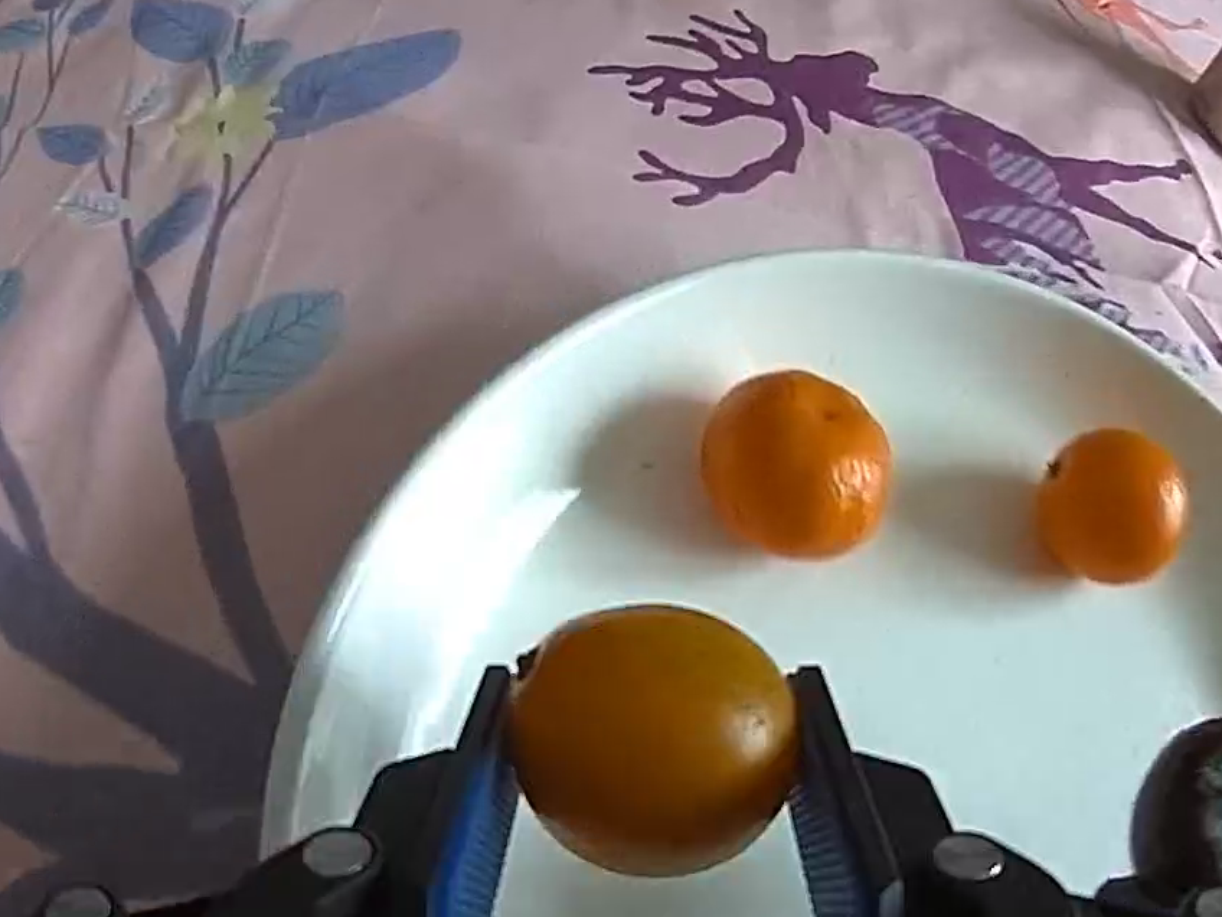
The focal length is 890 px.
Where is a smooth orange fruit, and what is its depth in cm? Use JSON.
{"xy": [652, 741], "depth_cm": 9.7}
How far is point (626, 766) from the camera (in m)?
0.097
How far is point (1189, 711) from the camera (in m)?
0.183
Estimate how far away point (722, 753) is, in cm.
9.8
